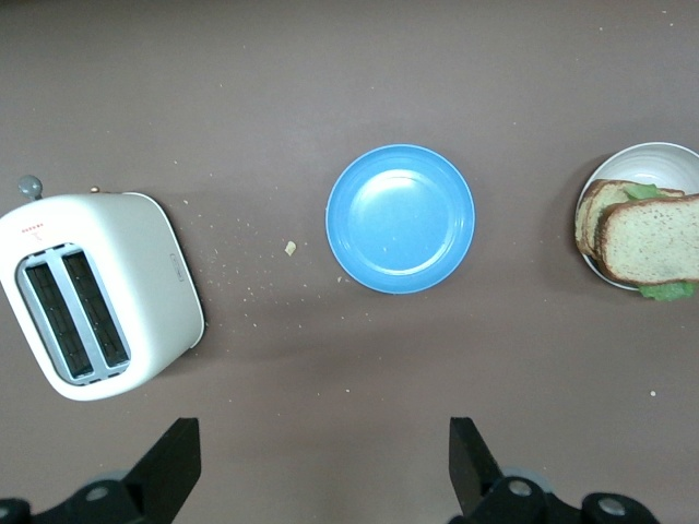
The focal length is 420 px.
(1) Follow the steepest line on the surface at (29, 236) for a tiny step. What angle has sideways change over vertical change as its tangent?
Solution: 86°
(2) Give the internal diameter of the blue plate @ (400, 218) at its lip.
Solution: 18.4 cm
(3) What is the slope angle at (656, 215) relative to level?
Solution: 2°
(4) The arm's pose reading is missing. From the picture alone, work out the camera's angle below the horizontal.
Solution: 82°
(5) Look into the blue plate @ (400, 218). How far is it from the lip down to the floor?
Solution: 1.4 cm
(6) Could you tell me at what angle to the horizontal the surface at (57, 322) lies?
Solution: 60°
